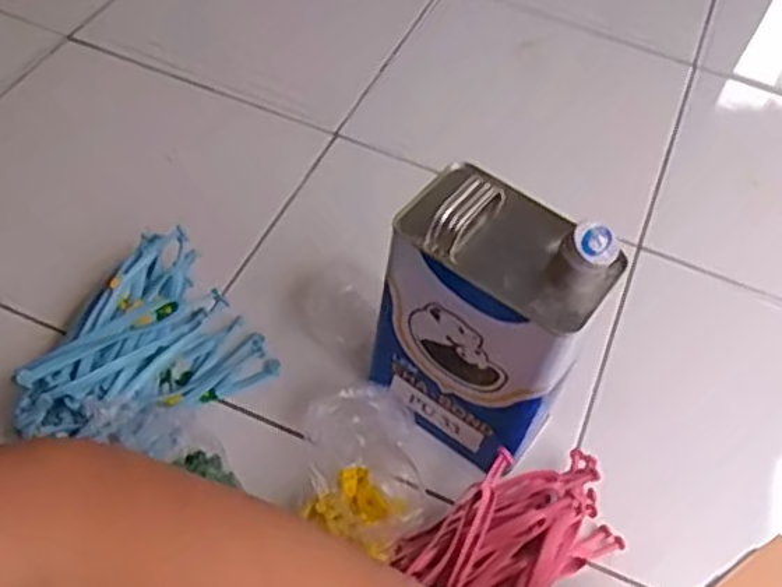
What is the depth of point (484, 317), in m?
0.665
